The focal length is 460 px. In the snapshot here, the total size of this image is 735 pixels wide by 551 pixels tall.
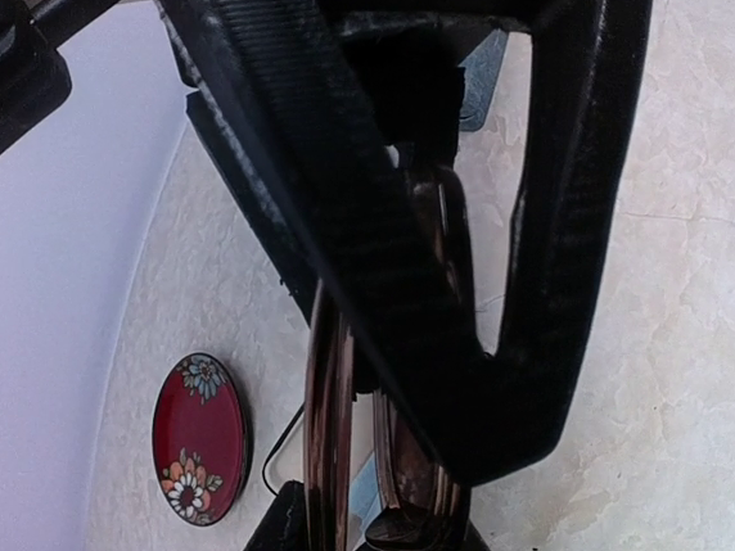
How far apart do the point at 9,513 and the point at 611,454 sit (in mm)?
748

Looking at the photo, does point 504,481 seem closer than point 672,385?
No

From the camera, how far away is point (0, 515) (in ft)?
1.461

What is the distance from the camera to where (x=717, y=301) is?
0.586 ft

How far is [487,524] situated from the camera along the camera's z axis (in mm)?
221

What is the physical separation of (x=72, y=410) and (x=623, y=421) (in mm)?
668

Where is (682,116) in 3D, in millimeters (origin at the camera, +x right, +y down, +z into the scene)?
(182, -91, 207)

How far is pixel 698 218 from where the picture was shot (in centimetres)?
19.3

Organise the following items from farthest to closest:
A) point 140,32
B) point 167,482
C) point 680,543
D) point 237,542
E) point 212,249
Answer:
point 140,32 > point 212,249 > point 167,482 > point 237,542 > point 680,543

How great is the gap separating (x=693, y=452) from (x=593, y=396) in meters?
0.062

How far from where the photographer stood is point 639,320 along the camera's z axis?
0.203 meters

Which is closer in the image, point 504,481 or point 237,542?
point 504,481

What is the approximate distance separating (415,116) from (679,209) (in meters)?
0.188

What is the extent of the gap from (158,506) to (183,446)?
101 millimetres

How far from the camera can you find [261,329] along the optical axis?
37.7 cm

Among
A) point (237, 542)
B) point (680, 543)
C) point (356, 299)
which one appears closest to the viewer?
point (356, 299)

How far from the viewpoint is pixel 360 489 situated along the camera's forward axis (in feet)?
0.848

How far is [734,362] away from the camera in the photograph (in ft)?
0.545

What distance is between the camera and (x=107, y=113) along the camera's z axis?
0.535 metres

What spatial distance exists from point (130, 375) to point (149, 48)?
1.533 ft

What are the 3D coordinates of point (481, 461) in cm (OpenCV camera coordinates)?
(1.3, 2.1, 4.7)

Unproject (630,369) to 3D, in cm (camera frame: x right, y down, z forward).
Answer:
(13.3, 4.7, 20.0)

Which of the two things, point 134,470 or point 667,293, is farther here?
point 134,470
